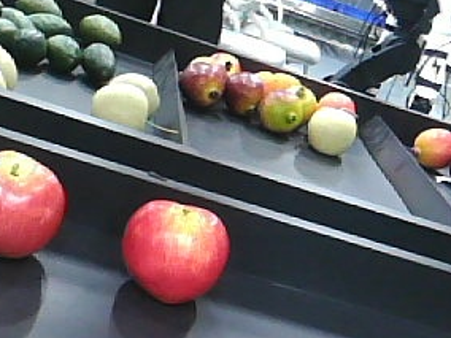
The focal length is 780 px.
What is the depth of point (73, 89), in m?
1.225
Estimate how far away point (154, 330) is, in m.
0.682
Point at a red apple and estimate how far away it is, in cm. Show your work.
Pixel: (5, 197)
Edge pixels: (7, 151), (7, 256)
Size in pixels = 256 - 151 = 105 px
Physical size ~ 9.3 cm
Distance from the camera = focal length * physical size / size in pixels = 780 * 9.3 / 105 = 69.1 cm
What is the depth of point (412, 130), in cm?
159.8
